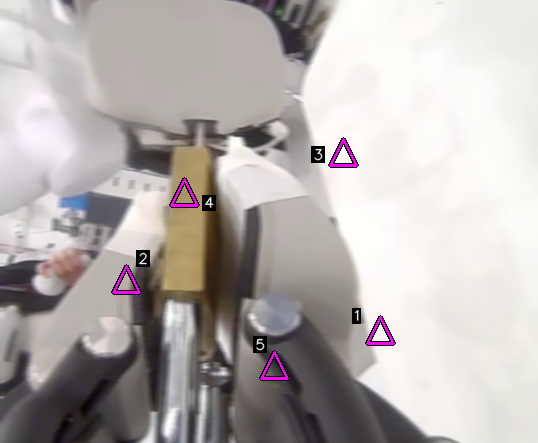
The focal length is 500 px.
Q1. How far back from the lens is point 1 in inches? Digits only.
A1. 14.1

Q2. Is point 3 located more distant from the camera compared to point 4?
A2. Yes

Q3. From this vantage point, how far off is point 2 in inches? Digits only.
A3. 3.7

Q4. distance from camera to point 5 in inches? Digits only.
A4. 3.1

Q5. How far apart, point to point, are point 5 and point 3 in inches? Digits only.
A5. 15.7

